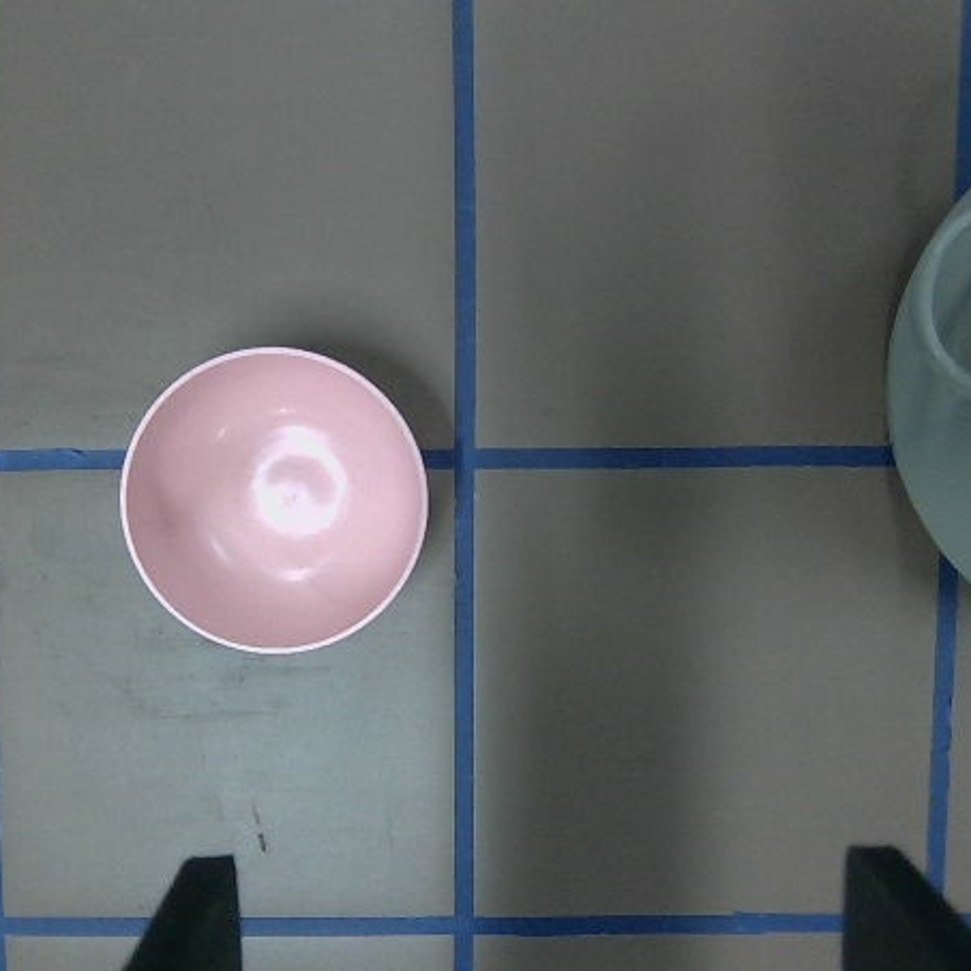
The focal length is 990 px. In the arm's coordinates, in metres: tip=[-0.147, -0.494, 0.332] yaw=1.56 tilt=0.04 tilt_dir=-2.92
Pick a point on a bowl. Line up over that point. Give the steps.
Bowl: pixel (271, 472)
Going straight down, the gripper lands at: (487, 588)
Offset right in the picture ≈ -0.105 m
Offset up in the picture ≈ 0.059 m
Picture right, in the arm's axes = (cos(yaw), sin(yaw)) = (cos(1.56), sin(1.56)) = (0.011, 1.000)
Picture up, in the arm's axes = (-sin(yaw), cos(yaw)) = (-1.000, 0.011)
Move = offset right · picture right + offset up · picture up = -0.105 · (0.011, 1.000) + 0.059 · (-1.000, 0.011) = (-0.060, -0.104) m
New position = tip + move = (-0.147, -0.494) + (-0.060, -0.104) = (-0.207, -0.598) m
Distance to move = √((-0.060)² + (-0.104)²) = 0.120 m
Lined up before moving (within 0.02 m)? 0.120 ≥ 0.02, so no
